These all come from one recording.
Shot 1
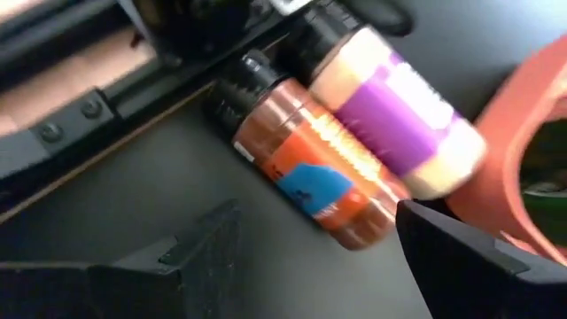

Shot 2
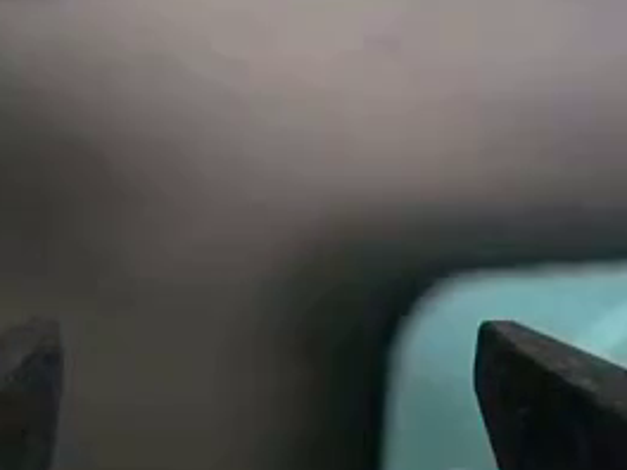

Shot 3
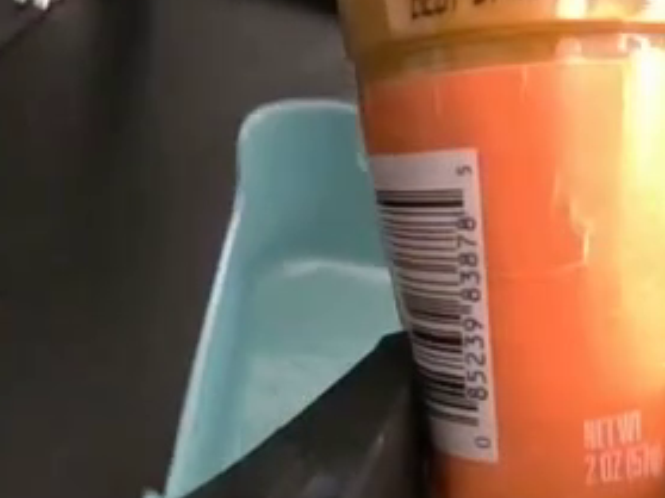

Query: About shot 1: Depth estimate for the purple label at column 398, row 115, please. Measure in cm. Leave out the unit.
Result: 14.6
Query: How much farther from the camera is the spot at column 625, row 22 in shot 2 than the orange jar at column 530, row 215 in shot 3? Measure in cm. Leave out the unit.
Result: 19.3
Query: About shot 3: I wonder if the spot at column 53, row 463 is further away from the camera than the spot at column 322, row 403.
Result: yep
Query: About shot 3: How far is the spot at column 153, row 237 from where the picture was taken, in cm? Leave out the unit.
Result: 36.4
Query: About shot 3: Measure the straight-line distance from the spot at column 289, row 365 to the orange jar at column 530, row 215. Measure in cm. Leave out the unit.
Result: 25.0
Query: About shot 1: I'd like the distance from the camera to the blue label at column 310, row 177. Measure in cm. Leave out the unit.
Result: 14.1
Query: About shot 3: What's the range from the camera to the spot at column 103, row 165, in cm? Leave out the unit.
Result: 39.4
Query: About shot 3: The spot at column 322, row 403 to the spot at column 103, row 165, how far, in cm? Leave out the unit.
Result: 33.4
